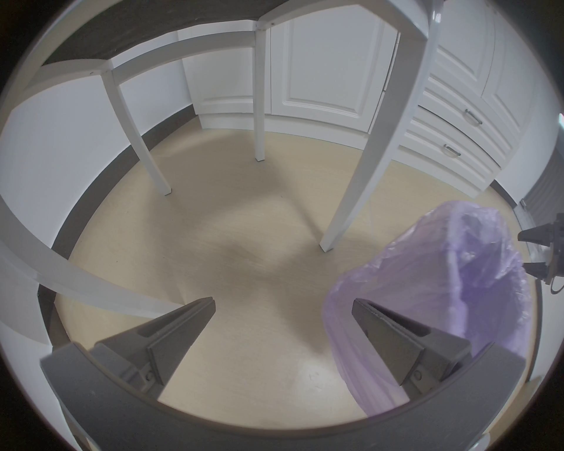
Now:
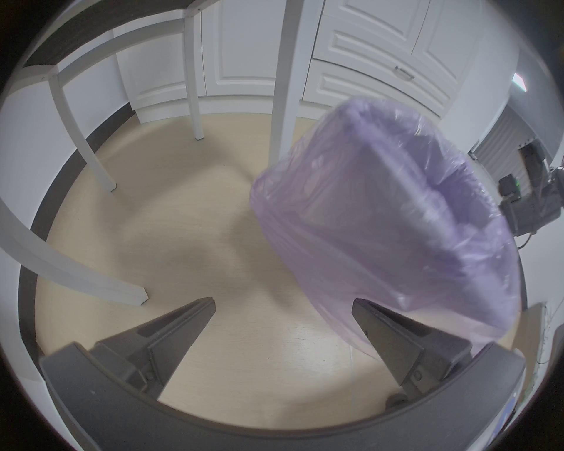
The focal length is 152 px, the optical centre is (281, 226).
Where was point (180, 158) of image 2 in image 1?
[238, 178]
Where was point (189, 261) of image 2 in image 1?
[232, 293]
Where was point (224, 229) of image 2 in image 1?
[272, 269]
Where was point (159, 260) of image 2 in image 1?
[204, 282]
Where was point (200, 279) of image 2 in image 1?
[240, 313]
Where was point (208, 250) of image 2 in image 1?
[252, 287]
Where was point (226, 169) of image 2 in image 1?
[283, 202]
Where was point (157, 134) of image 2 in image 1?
[218, 144]
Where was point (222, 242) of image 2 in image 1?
[268, 283]
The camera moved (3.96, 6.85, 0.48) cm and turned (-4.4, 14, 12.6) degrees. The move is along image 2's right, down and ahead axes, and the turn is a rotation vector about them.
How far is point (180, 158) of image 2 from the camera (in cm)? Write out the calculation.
In image 1: (238, 178)
Lens distortion: too large to triangulate
Estimated depth ≈ 38.0 cm
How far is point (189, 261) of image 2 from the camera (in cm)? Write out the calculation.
In image 1: (232, 293)
Lens distortion: too large to triangulate
Estimated depth ≈ 24.8 cm
